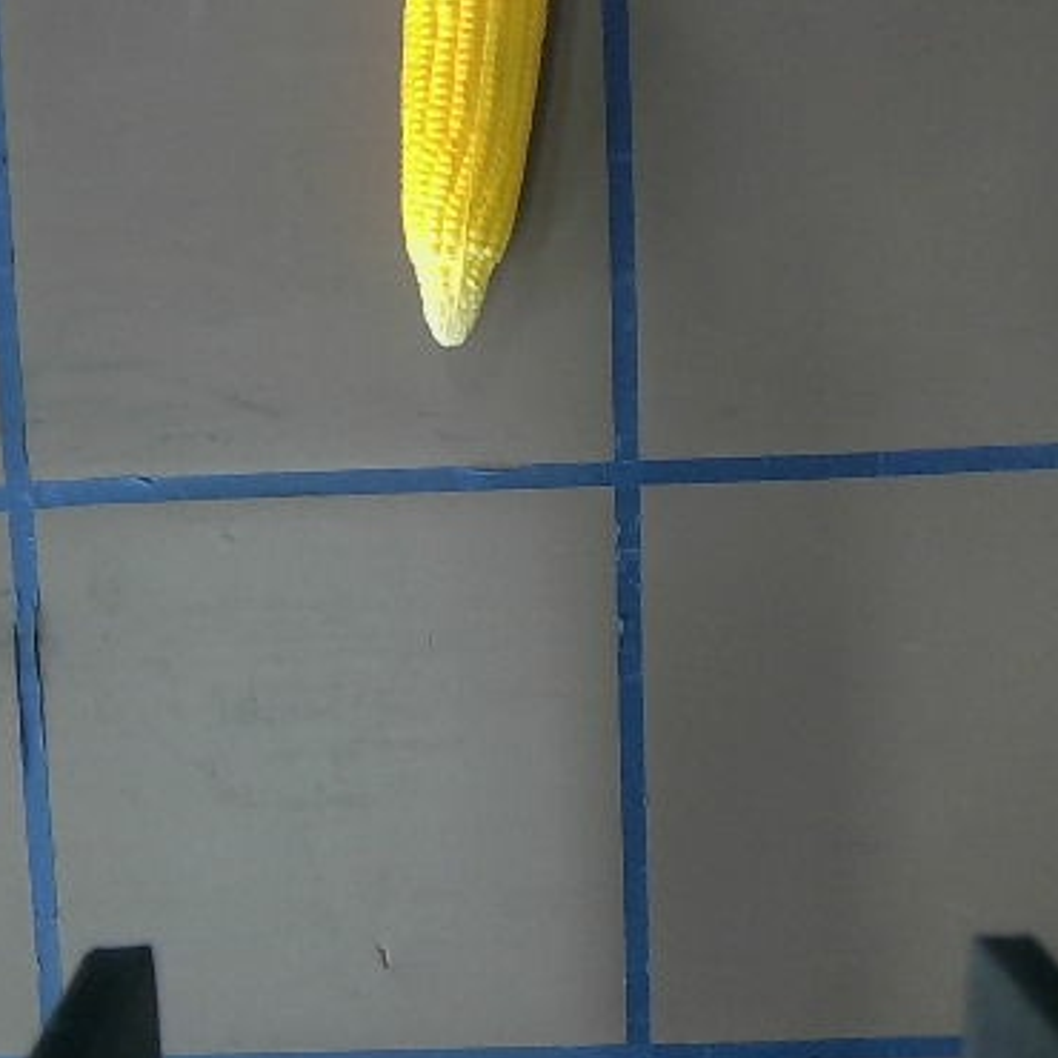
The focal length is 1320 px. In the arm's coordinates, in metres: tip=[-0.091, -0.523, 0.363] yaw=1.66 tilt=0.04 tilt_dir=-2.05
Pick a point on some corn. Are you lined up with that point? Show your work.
Corn: at (481, 67)
Spot straight below the gripper: (514, 566)
Gap right in the picture ≈ -0.012 m
Gap up in the picture ≈ 0.182 m
Picture right, in the arm's axes = (cos(yaw), sin(yaw)) = (cos(1.66), sin(1.66)) = (-0.089, 0.996)
Picture up, in the arm's axes = (-sin(yaw), cos(yaw)) = (-0.996, -0.089)
Move = gap right · picture right + gap up · picture up = -0.012 · (-0.089, 0.996) + 0.182 · (-0.996, -0.089) = (-0.180, -0.028) m
Target = tip + move = (-0.091, -0.523) + (-0.180, -0.028) = (-0.271, -0.551) m
Distance to move = √((-0.180)² + (-0.028)²) = 0.182 m
Lined up (within 0.02 m)? 0.182 ≥ 0.02, so no
